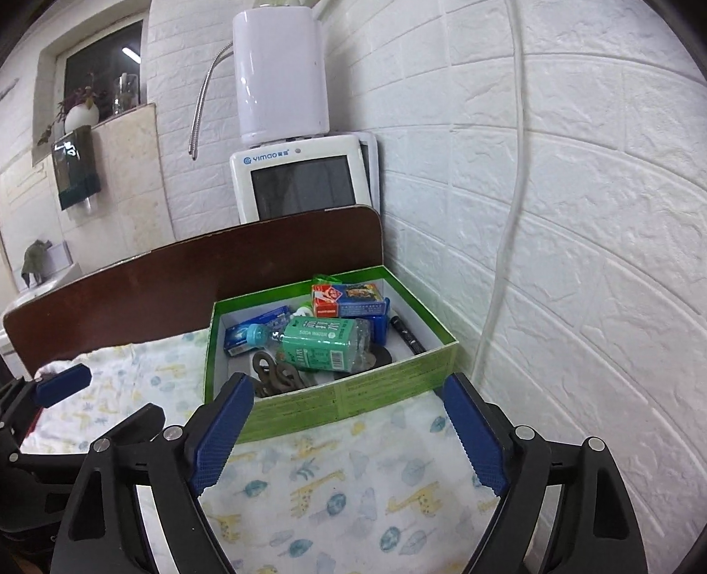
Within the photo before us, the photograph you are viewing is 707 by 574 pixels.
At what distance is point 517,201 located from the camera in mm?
217

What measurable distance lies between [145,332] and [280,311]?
0.249m

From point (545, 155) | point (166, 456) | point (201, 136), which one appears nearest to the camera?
point (166, 456)

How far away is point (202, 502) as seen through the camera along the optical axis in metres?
0.188

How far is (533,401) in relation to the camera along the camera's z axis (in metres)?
0.236

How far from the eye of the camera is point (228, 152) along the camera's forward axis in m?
0.756

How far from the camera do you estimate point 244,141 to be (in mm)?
410

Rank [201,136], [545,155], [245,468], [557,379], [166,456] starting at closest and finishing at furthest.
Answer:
[166,456]
[545,155]
[557,379]
[245,468]
[201,136]

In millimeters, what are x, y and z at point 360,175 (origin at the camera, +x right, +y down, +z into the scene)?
(12, -192, 455)

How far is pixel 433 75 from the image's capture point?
0.852 ft

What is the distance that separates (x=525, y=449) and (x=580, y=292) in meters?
0.181

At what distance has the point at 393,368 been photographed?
0.269 meters

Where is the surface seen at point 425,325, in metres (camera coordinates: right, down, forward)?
(0.094, 0.050, 0.358)

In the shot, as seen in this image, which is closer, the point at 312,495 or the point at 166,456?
the point at 166,456

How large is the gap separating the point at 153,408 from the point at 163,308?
0.330 metres

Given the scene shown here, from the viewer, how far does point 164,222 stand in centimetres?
76.3

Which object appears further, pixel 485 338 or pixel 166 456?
pixel 485 338

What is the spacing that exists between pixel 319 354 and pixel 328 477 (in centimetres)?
13.7

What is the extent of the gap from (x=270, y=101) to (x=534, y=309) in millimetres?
482

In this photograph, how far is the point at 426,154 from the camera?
0.329m

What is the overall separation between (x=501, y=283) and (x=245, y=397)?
26.3cm

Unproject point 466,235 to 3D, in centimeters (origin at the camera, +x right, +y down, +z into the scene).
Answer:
(13.0, -6.0, 30.2)

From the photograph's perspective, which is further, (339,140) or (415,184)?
(339,140)
